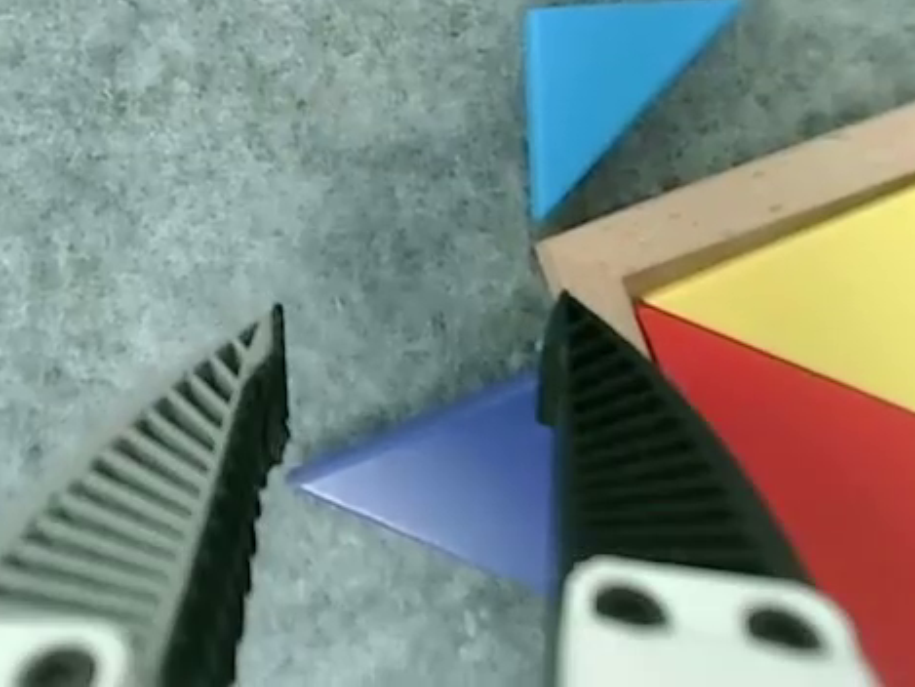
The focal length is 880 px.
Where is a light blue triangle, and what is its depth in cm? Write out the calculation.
Position in the image: (594, 73)
Edge pixels: (528, 11), (639, 113)
Size in pixels = sqrt((639 - 528)^2 + (113 - 11)^2) = 151 px
Real size: about 2.4 cm
Depth = focal length * real size / size in pixels = 880 * 2.4 / 151 = 14.0 cm
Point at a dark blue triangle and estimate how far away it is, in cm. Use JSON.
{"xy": [467, 483], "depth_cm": 14.4}
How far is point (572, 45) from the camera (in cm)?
14.2
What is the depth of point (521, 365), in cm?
15.4
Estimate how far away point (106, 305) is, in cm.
16.0
